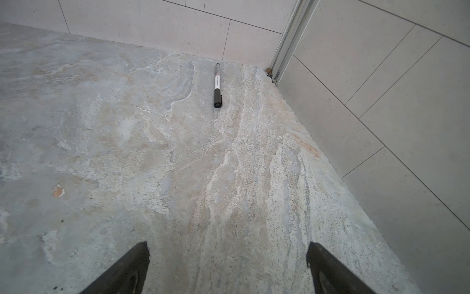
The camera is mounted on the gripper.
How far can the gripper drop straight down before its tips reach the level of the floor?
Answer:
5.8 centimeters
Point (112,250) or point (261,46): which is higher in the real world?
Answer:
point (261,46)
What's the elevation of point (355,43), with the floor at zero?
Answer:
12.1 centimeters
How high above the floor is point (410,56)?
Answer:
13.7 centimeters
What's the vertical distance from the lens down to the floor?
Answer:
15.9 centimeters
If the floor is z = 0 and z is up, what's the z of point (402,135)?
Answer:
6.7 centimeters
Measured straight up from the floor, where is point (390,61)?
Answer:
12.3 centimeters
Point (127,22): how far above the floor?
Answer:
3.1 centimeters
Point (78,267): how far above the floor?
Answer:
0.0 centimeters
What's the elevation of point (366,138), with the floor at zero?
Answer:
3.2 centimeters
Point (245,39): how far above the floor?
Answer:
4.8 centimeters
